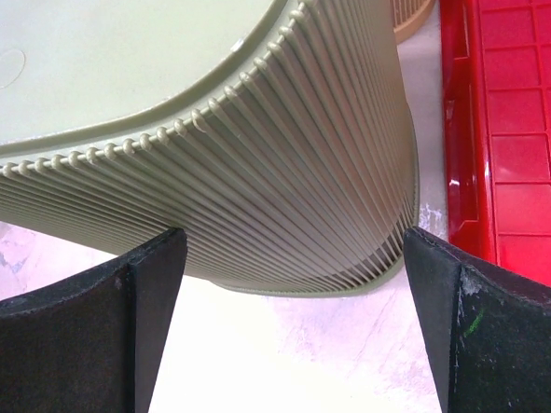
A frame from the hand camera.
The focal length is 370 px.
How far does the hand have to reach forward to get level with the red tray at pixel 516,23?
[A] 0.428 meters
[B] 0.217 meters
[B] 0.217 meters
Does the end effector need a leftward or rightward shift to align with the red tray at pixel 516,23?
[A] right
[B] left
[A] right
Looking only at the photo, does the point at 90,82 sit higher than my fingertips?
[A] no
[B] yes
[B] yes
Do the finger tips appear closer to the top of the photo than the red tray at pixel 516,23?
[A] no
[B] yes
[A] no
